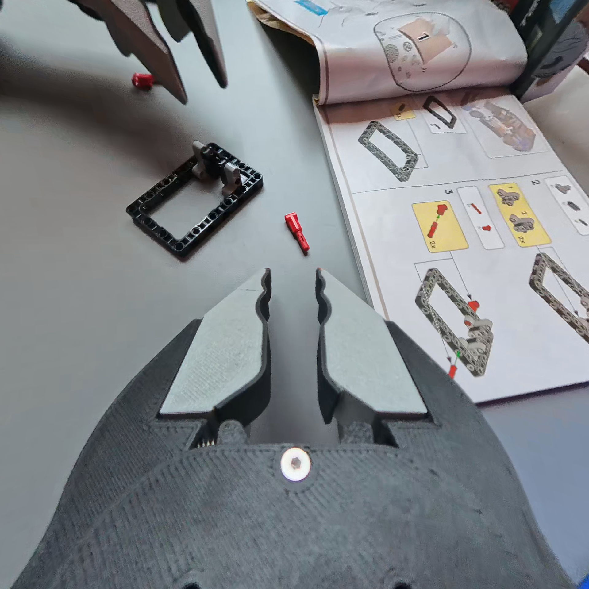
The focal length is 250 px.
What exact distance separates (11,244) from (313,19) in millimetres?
314

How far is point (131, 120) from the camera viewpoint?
216 millimetres

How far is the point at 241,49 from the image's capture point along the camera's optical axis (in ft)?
0.84

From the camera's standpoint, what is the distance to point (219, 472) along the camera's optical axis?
0.05 meters

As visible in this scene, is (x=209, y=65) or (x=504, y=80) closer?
(x=209, y=65)

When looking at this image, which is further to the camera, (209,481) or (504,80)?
(504,80)

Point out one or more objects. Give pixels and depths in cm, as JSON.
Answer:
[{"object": "table", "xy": [79, 286], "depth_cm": 16.3}, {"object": "red pin", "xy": [297, 232], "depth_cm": 17.8}]

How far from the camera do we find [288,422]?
139 mm

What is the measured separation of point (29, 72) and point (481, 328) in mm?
442

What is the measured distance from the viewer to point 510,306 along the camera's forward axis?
163 millimetres

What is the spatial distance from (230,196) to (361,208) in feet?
0.32

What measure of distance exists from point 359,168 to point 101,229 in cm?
20.0

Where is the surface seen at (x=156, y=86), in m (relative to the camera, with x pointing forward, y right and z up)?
(0.232, -0.129, 0.195)

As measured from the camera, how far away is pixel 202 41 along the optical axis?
0.551 feet

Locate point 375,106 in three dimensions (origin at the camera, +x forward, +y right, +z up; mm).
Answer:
(225, 74, 171)

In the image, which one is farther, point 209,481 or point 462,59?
point 462,59

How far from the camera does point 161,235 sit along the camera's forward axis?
173 millimetres

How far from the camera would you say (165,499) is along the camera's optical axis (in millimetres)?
45
